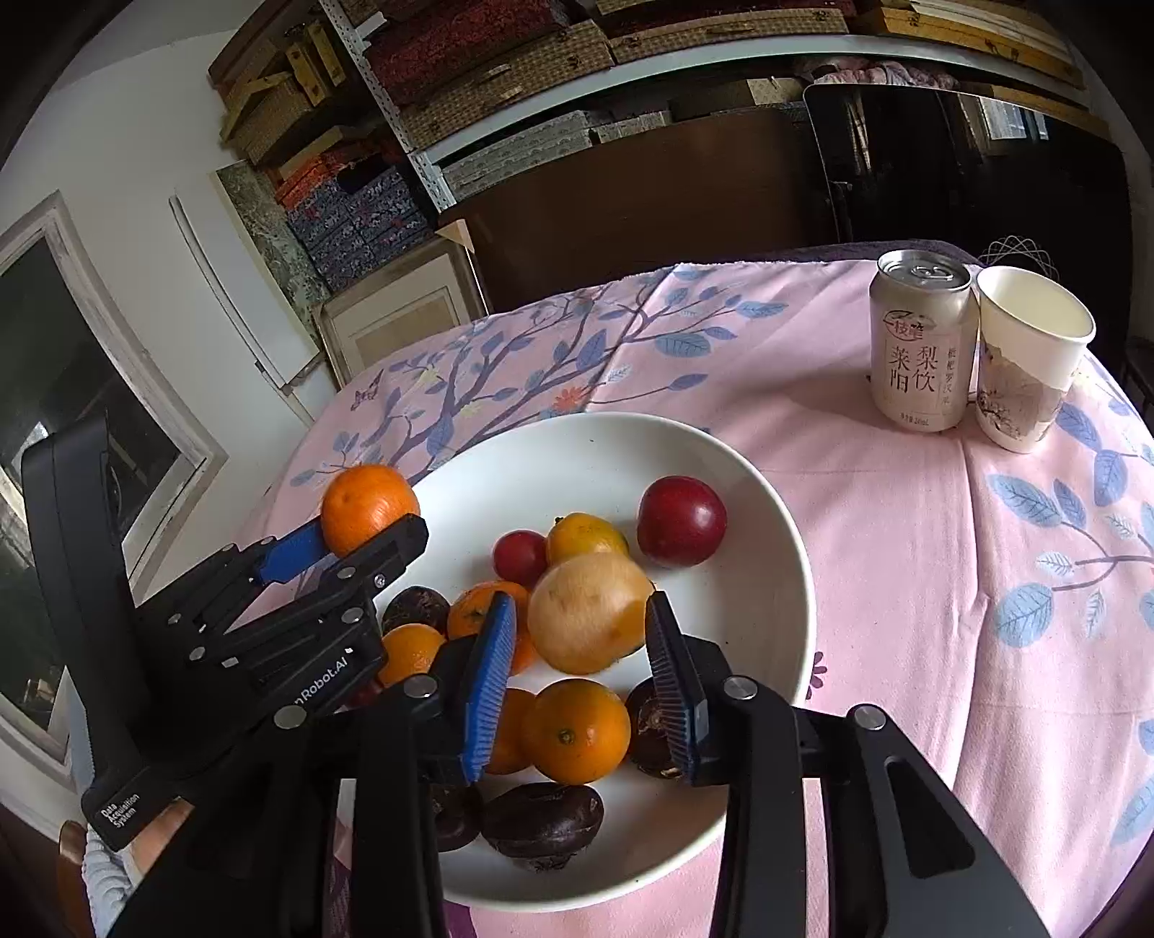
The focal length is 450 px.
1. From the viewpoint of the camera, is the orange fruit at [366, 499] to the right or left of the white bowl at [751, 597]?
left
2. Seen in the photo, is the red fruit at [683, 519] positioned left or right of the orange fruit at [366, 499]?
right
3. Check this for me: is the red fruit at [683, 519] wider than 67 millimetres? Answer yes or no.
no
